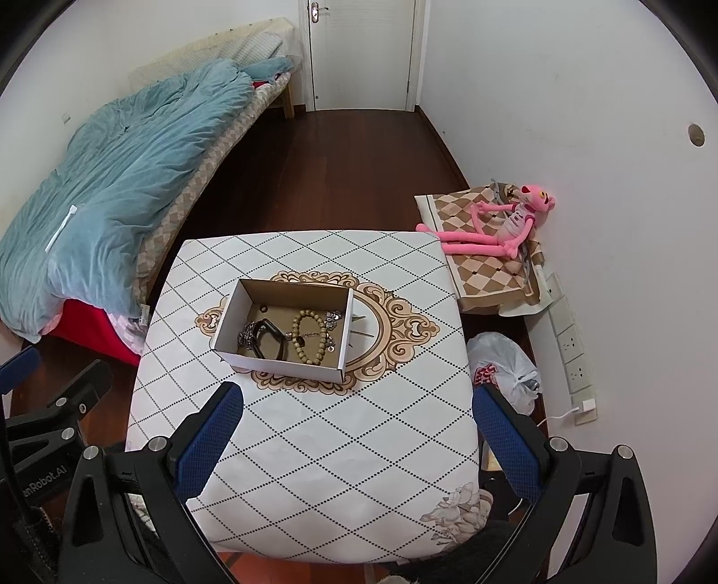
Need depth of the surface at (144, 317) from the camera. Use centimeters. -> 50.0cm
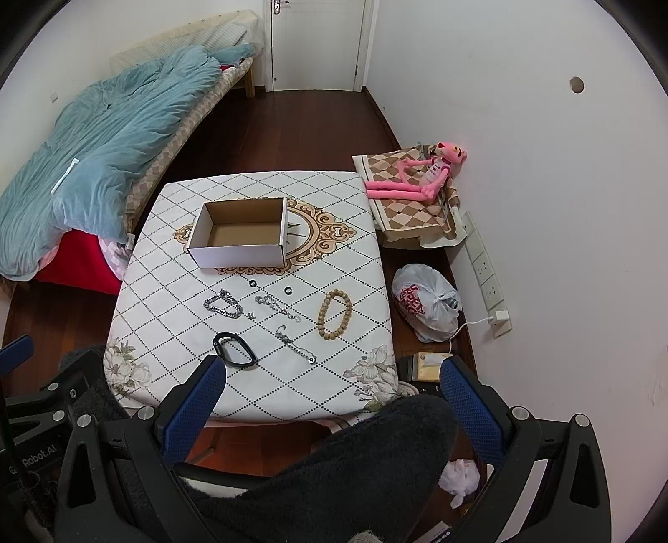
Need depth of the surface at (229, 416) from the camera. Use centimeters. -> 35.3cm
